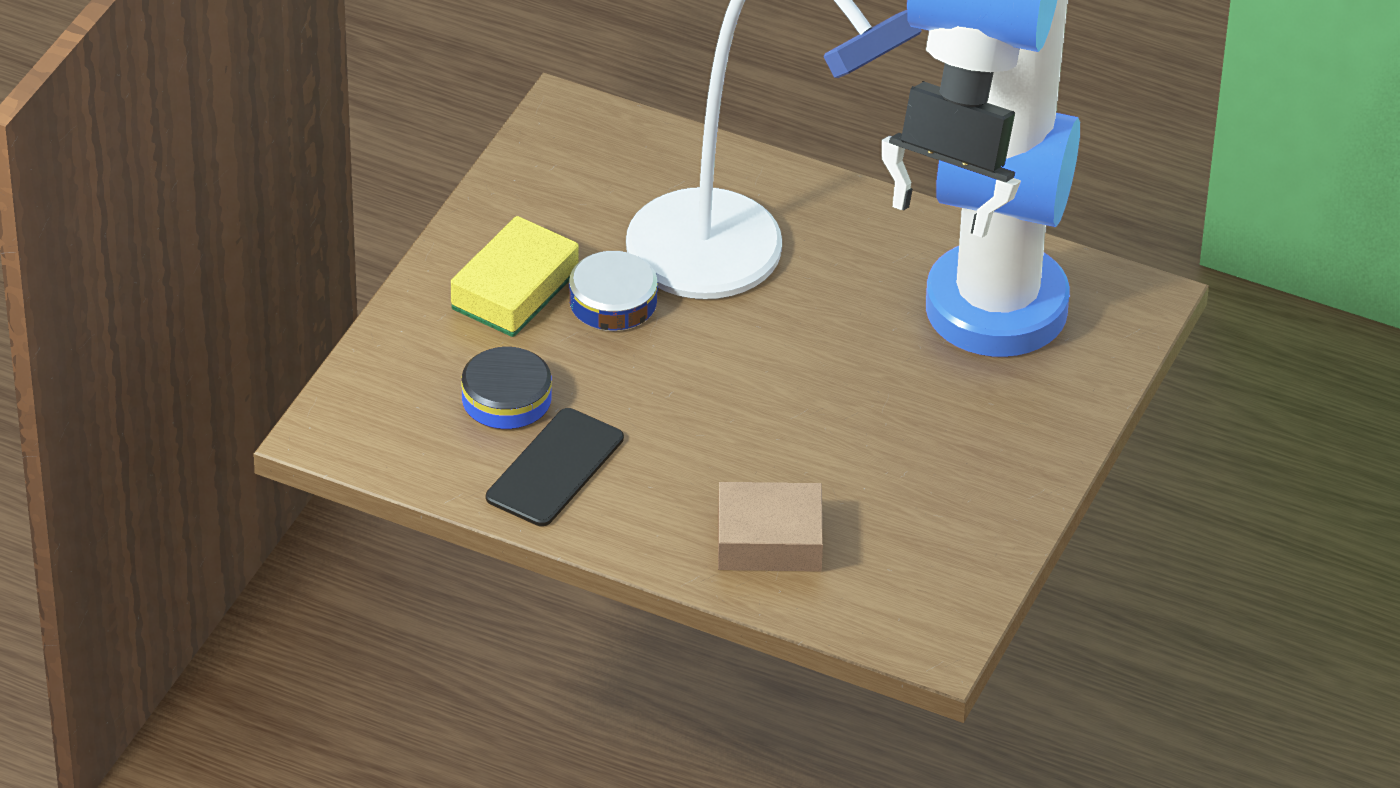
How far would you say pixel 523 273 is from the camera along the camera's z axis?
486.9cm

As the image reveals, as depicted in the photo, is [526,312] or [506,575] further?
[506,575]

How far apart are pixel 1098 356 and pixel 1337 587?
29.94 inches

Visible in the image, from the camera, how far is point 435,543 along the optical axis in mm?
5527

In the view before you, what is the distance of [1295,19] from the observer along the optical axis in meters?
5.567

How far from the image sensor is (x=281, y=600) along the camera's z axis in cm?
546.1

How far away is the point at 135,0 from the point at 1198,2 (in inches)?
73.47

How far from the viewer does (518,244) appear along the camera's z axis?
4.899 meters

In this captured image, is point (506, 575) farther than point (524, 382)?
Yes

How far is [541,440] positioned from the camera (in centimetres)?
474.7

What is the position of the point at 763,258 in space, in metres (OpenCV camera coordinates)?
(0.062, -0.132, 4.920)

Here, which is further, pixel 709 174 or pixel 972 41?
pixel 709 174

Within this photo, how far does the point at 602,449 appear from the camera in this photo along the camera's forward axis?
4.740m

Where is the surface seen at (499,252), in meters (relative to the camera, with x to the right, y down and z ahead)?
(-0.195, -0.137, 4.890)

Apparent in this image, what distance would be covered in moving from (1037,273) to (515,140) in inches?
22.68

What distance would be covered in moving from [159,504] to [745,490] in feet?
2.599

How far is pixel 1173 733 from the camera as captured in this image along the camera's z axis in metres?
5.344
